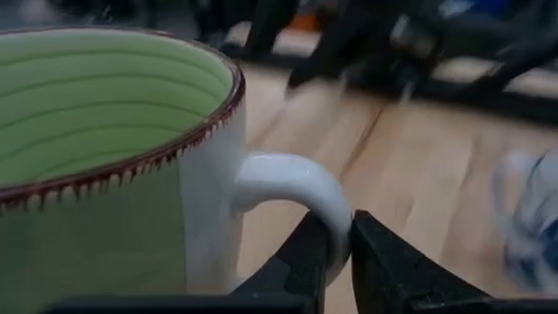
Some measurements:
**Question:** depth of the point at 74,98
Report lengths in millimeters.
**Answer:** 124 mm

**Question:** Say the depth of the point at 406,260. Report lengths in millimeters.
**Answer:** 71 mm

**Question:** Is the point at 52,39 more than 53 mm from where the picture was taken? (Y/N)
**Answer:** Y

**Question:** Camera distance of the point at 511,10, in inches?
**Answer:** 88.4 in

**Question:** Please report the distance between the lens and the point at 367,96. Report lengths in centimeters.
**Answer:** 59.3 cm

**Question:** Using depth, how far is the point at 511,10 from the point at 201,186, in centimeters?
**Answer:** 284.0 cm

